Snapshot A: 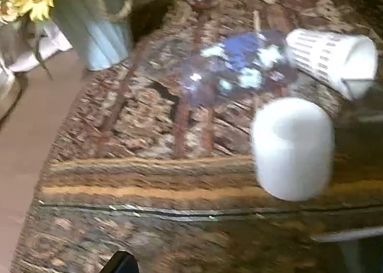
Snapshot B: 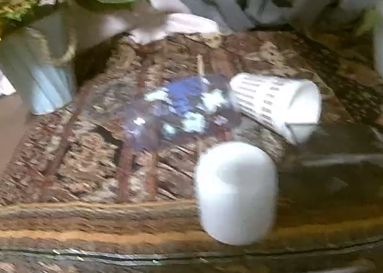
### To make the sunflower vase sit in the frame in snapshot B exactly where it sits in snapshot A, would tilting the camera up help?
no

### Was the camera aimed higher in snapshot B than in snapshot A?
yes

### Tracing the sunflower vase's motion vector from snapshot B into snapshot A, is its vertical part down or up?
up

